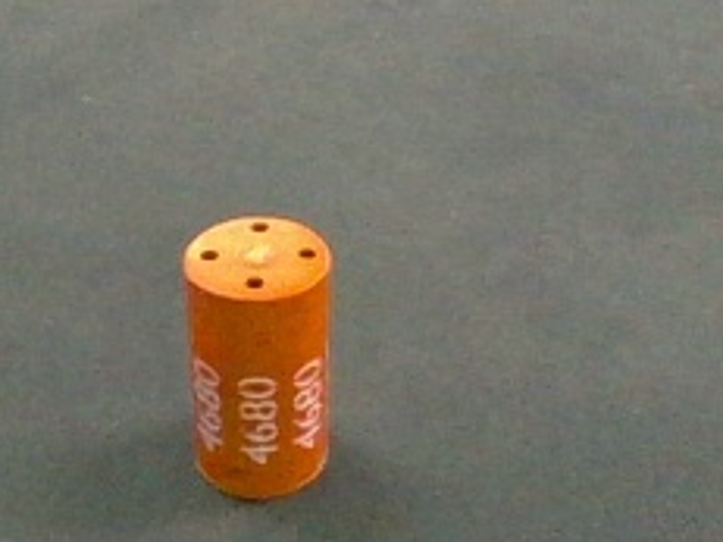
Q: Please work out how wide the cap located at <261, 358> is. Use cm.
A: about 4.3 centimeters
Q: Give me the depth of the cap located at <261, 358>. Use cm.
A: about 37.4 centimeters
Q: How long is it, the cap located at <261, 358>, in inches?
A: about 3.6 inches
